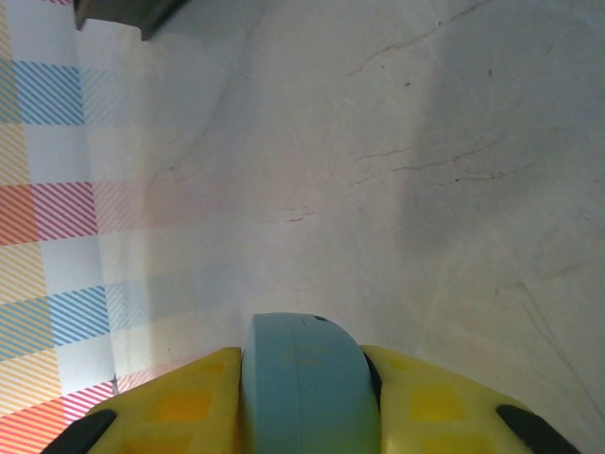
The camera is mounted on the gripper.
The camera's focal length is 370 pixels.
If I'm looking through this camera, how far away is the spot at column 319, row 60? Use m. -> 0.120
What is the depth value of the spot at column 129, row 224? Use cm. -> 37.4
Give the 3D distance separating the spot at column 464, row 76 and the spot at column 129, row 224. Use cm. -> 35.8
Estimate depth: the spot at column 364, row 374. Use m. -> 0.074
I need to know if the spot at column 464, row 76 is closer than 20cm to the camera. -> Yes.
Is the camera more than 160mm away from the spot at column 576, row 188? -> No.
